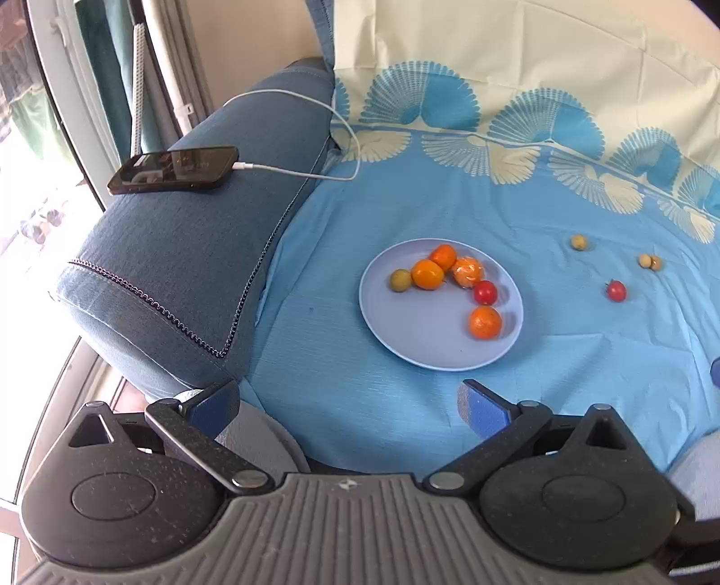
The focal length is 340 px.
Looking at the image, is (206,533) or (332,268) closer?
(206,533)

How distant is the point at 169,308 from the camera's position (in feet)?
0.864

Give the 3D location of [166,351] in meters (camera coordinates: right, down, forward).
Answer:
(-0.160, 0.044, 0.258)

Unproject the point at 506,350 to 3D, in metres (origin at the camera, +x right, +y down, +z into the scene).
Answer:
(0.165, 0.053, 0.326)

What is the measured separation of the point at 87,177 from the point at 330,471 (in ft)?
3.601

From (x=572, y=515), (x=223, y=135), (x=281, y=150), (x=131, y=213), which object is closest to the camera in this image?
(x=572, y=515)

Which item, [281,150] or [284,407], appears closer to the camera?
[284,407]

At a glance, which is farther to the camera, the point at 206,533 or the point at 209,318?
the point at 209,318

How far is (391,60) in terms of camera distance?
0.559 metres

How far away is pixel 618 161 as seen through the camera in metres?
0.520

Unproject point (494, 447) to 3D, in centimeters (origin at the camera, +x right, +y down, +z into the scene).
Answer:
(3.4, 3.4, 6.8)

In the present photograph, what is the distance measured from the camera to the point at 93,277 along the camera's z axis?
239 millimetres

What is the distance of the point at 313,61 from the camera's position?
68.3 centimetres

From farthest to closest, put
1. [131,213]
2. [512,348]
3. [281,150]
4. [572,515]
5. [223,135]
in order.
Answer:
[281,150]
[223,135]
[512,348]
[131,213]
[572,515]

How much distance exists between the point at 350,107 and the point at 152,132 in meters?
0.527

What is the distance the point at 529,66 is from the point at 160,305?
2.520 feet

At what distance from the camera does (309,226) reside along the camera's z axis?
49.8cm

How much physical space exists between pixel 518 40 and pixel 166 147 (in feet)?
3.014

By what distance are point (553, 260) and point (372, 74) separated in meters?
0.507

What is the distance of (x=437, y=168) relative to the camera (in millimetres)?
589

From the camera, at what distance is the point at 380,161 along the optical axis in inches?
24.30

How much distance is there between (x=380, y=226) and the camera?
0.492 metres

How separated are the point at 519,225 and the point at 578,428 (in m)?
0.494
